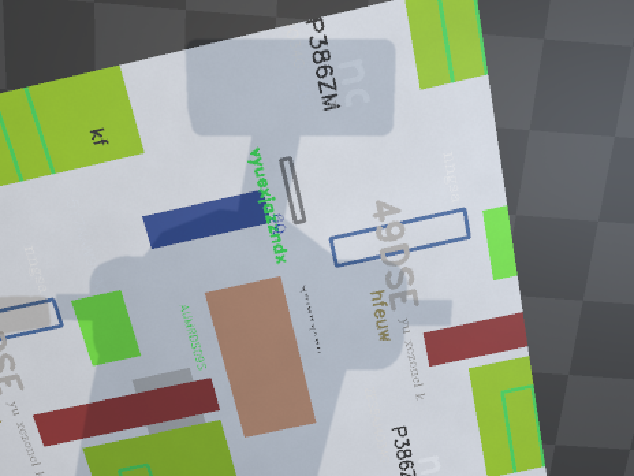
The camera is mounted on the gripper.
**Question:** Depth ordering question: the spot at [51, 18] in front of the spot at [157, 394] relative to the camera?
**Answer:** Yes.

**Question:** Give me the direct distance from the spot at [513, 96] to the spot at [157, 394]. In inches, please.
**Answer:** Approximately 6.6in.

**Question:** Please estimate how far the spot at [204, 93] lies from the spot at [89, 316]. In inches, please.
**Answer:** Approximately 3.6in.

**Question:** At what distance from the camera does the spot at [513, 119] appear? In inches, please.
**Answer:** Approximately 7.0in.

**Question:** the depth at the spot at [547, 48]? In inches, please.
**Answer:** Approximately 6.8in.

